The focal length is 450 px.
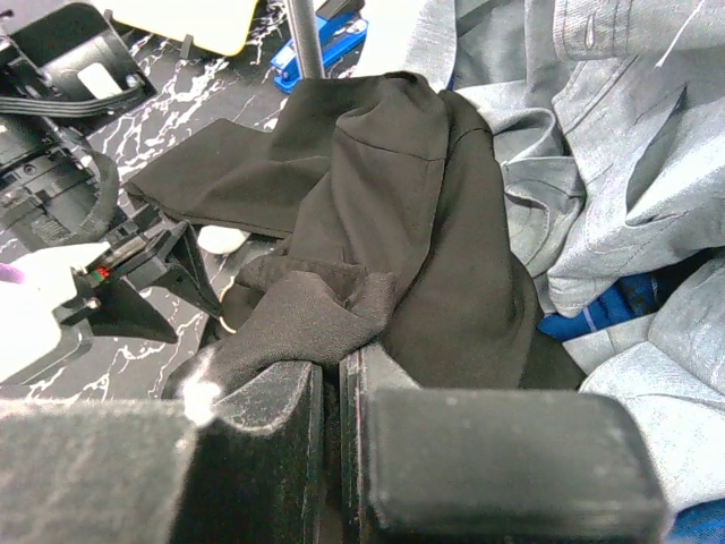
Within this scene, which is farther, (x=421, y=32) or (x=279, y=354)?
(x=421, y=32)

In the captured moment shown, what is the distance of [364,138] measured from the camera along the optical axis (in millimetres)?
358

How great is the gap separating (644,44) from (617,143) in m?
0.097

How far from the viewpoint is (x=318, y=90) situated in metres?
0.435

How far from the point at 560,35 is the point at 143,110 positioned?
535 millimetres

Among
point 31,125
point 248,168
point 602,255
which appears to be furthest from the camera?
point 248,168

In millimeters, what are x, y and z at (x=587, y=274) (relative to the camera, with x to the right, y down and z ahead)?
(128, -1, 253)

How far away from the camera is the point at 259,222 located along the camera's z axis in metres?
0.443

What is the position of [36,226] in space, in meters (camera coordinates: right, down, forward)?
(-0.185, -0.028, 0.250)

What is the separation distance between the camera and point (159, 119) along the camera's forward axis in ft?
1.815

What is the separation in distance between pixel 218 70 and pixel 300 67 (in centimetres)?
22.6

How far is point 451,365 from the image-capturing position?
0.295m

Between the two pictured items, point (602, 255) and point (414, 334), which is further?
point (414, 334)

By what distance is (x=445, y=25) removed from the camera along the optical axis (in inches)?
14.08

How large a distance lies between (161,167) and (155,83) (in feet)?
0.548

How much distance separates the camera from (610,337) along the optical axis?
10.86 inches

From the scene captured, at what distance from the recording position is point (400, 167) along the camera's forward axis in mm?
341

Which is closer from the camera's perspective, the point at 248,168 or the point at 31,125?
the point at 31,125

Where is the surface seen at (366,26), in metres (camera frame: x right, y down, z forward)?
(0.004, -0.324, 0.575)

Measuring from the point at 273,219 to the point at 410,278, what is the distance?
191 millimetres

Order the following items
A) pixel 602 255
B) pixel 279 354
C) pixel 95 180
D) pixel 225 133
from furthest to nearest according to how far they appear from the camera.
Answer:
pixel 225 133
pixel 95 180
pixel 602 255
pixel 279 354

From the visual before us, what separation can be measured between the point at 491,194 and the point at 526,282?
0.069 m

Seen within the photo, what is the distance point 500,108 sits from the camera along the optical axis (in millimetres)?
363
